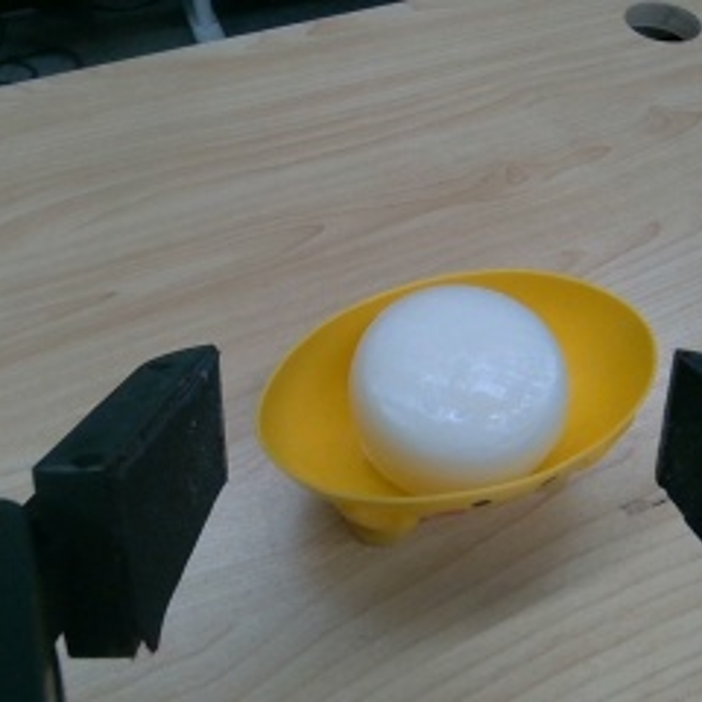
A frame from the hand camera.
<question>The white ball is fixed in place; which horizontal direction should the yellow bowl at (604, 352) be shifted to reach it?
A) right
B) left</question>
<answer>B)</answer>
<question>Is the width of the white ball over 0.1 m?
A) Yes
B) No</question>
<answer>B)</answer>
